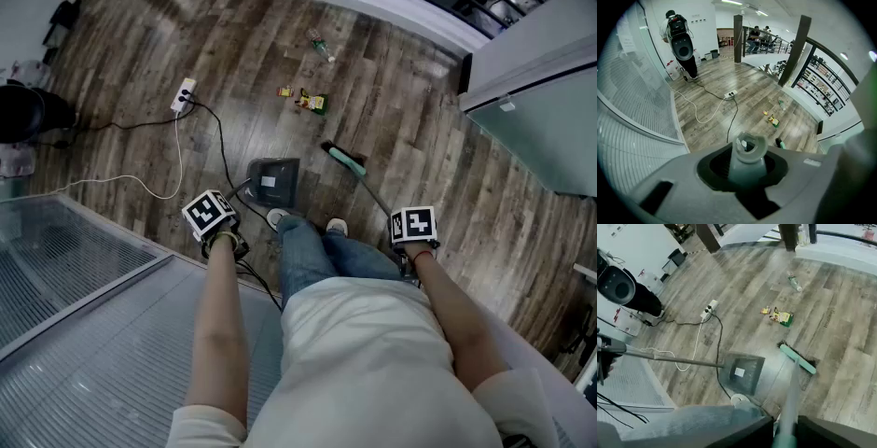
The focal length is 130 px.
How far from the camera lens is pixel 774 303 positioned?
0.98 meters

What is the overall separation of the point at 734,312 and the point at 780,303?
41.2 cm

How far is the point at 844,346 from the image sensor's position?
0.56m

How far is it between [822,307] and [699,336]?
1.10 metres

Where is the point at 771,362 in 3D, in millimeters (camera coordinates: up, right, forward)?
(-167, 217, 779)

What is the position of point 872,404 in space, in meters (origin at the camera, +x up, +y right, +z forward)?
(-0.355, 0.687, 0.345)

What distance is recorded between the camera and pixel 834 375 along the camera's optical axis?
21.01 inches

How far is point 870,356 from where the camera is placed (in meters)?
0.45

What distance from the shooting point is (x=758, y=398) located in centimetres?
72.8

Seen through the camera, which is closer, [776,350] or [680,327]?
[776,350]

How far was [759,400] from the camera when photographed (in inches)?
28.39

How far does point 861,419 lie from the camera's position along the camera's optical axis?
1.141 feet

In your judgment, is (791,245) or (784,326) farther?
(791,245)

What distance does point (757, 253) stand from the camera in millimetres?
1483

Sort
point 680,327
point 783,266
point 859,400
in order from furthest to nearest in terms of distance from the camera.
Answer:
point 680,327 > point 783,266 > point 859,400

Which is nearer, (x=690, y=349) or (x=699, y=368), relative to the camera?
(x=699, y=368)

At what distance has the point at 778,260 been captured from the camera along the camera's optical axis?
4.031ft

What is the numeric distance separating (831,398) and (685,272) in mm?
2834

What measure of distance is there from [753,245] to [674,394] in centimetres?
201.5

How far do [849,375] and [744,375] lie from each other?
0.67 metres

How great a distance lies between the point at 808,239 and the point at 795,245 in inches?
5.89

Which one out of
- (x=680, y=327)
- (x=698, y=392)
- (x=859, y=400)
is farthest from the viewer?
(x=680, y=327)

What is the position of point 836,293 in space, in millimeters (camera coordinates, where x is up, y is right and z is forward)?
(354, 701, 740)
